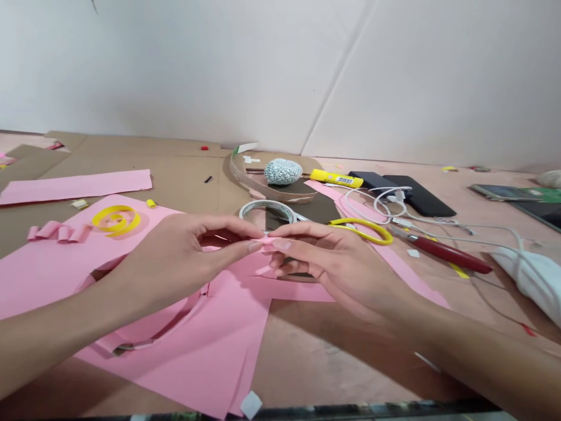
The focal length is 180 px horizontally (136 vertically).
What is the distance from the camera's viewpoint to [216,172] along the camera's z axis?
1.217 feet

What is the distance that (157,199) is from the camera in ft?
0.916

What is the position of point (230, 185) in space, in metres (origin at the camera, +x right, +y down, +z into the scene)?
(-0.100, -0.065, 0.353)

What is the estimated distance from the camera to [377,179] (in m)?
0.483

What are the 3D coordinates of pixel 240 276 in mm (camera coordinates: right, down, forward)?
(-50, 107, 222)

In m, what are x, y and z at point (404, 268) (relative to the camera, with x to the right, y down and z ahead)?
(0.177, 0.113, 0.311)

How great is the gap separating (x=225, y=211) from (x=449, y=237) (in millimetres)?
421

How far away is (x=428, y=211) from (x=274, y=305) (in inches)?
16.41

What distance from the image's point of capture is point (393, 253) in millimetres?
331

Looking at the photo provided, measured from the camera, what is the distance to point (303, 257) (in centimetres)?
17.5

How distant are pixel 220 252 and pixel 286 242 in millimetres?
69

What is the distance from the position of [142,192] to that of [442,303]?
1.587ft

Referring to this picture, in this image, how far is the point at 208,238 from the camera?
0.196 metres

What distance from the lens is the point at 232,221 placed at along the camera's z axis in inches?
6.37

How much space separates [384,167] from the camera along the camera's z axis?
24.48 inches

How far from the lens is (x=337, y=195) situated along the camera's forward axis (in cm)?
42.8
